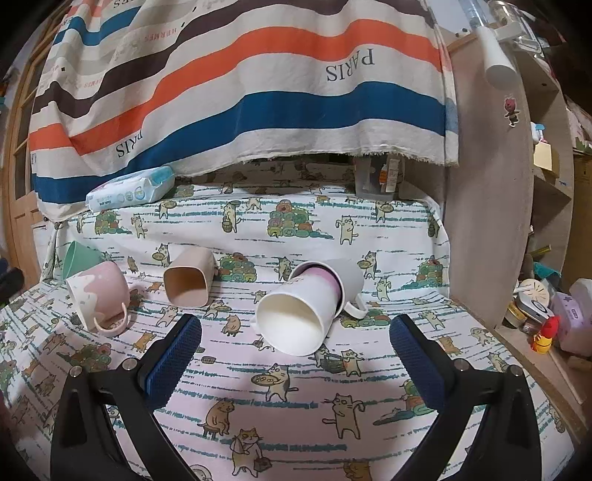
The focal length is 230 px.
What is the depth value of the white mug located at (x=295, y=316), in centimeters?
26.3 centimeters
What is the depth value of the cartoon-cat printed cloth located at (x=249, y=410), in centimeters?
16.1 centimeters
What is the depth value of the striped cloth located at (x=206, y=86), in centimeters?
32.4 centimeters
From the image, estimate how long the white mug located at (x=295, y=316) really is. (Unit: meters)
0.107 meters
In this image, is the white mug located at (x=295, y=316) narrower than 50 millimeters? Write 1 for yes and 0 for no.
0
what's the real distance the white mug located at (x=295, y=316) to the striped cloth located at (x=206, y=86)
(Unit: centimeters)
42.8 centimeters
